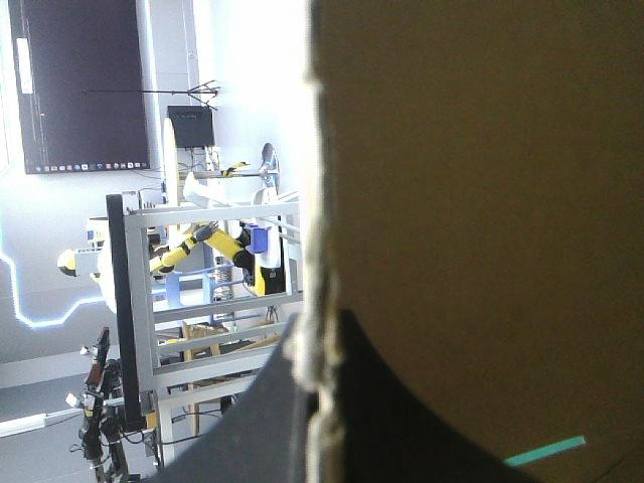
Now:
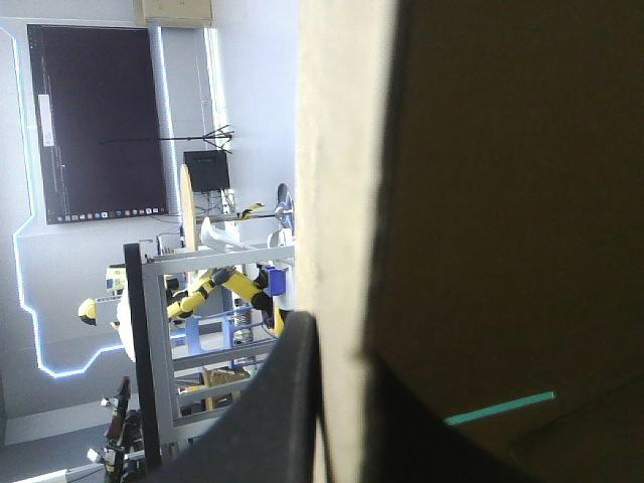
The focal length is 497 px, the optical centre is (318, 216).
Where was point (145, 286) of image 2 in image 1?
[127, 238]
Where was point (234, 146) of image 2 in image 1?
[220, 102]
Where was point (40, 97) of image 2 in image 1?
[19, 41]
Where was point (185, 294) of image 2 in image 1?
[166, 249]
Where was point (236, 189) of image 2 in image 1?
[221, 147]
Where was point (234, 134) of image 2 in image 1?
[220, 90]
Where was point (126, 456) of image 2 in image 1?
[105, 402]
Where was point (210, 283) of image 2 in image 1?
[192, 239]
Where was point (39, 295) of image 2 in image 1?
[17, 245]
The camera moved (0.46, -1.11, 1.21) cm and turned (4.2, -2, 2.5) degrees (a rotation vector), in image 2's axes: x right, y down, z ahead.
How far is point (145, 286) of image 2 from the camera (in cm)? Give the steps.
Same point in image 1: (127, 238)
Lens distortion: small
With the camera's turn undone = (127, 238) rotated by (-4.2, 2, -2.5) degrees = (147, 282)
Disparity in y = 282 - 286 = -4 px, too small to triangulate
Depth: about 163.5 cm
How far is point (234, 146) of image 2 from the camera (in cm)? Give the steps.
Same point in image 1: (220, 102)
Lens distortion: small
With the camera's turn undone = (220, 102) rotated by (-4.2, 2, -2.5) degrees = (235, 144)
Disparity in y = 144 - 146 = -2 px, too small to triangulate
Depth: about 467.3 cm
